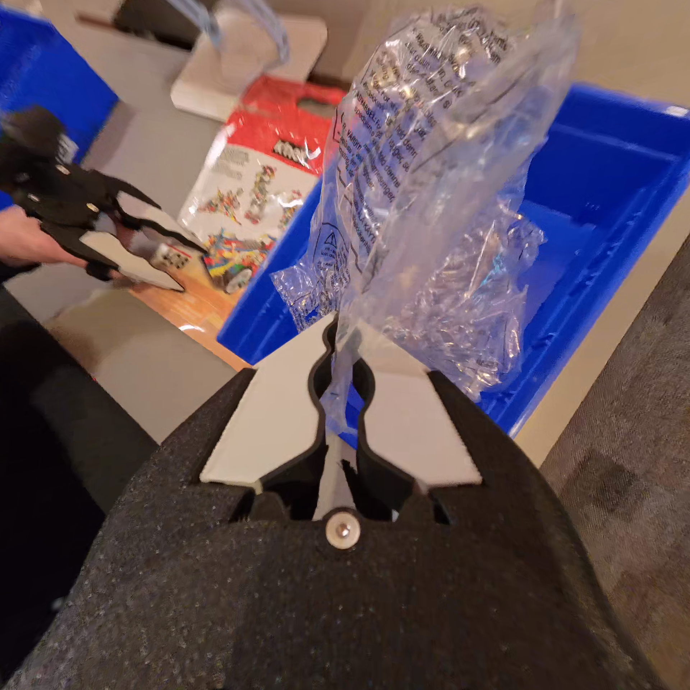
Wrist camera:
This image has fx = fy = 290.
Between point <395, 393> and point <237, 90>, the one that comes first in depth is point <395, 393>.
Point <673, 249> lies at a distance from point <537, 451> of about 20.2 cm.
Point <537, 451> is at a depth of 24.3 cm.
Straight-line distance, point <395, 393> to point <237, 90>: 52.6 cm.
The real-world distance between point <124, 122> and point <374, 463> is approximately 68.6 cm.
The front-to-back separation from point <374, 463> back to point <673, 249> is 17.0 cm.
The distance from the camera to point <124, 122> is 48.3 cm.
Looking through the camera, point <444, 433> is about 7.5 cm away.
